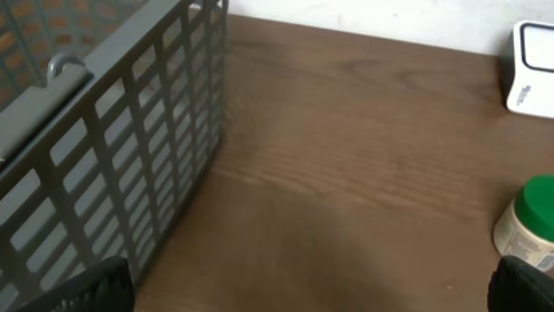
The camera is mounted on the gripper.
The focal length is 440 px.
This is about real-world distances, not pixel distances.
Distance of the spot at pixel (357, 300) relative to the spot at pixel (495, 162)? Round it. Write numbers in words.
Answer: ten inches
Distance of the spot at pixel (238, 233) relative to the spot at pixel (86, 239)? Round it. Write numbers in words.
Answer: eight inches
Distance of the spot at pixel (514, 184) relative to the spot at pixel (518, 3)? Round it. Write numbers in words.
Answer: twelve inches
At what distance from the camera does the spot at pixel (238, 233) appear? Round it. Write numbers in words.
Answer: eighteen inches
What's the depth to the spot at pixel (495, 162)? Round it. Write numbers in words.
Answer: twenty-one inches
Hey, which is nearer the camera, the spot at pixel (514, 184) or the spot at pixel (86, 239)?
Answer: the spot at pixel (86, 239)
